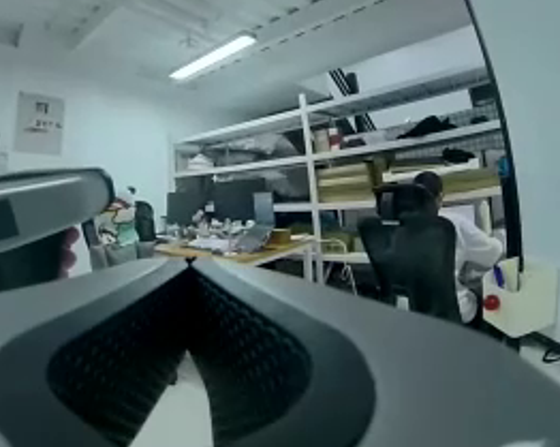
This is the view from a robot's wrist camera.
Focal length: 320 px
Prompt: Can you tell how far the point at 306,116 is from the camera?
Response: 2636 millimeters.

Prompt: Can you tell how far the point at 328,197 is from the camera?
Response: 2714 millimeters.

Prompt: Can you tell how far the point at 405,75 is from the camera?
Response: 4502 millimeters.

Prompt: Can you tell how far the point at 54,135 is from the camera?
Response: 2373 millimeters.

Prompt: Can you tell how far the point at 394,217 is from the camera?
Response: 1474 millimeters.

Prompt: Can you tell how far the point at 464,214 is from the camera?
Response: 2079 millimeters.

